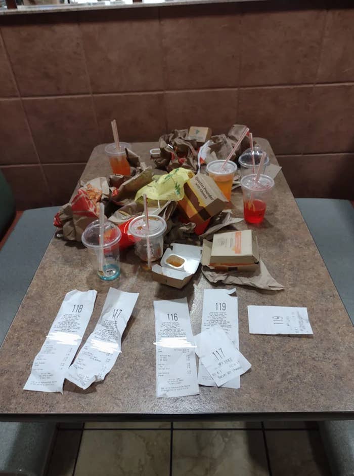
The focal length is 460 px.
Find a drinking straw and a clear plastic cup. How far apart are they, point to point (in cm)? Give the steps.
Drinking straw: pixel (147, 229), depth ≈ 84.9 cm
Clear plastic cup: pixel (105, 251), depth ≈ 87.4 cm
Difference in the image plane ≈ 9.2 cm
Depth difference = 87.4 - 84.9 = 2.5 cm
Total distance = √(difference in the image plane² + depth difference²) = √(9.2² + 2.5²) = 9.5 cm
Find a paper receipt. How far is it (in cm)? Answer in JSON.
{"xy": [61, 343], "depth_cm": 74.6}
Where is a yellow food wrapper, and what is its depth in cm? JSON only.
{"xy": [166, 186], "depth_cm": 93.3}
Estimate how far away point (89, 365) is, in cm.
71.1
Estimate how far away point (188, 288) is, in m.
0.830
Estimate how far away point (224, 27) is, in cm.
126.1
